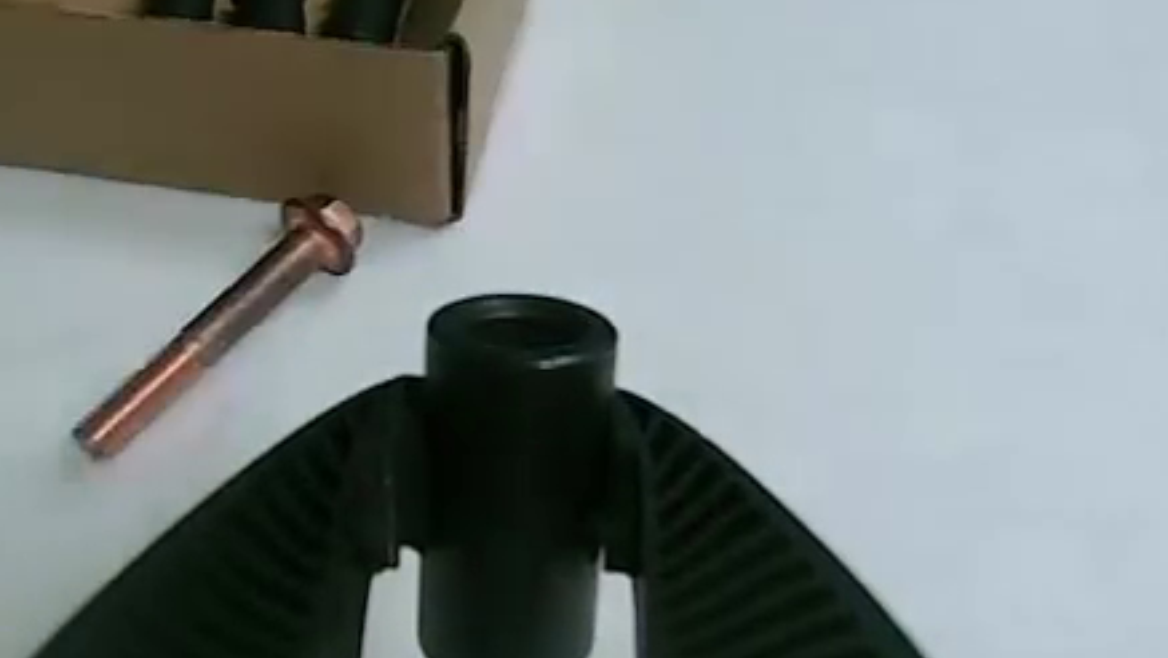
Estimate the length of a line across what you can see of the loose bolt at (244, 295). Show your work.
Real span: about 7.3 cm
Endpoints: (72, 432), (351, 211)
Apparent span = sqrt((351 - 72)^2 + (432 - 211)^2) = 356 px
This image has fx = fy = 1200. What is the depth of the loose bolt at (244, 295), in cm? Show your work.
Depth = focal length * real span / apparent span = 1200 * 7.3 / 356 = 24.6 cm
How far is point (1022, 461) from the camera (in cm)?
24.3
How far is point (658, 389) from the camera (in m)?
0.254
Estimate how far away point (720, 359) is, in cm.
26.1
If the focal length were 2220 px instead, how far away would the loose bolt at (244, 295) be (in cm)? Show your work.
Depth = focal length * real span / apparent span = 2220 * 7.3 / 356 = 45.5 cm
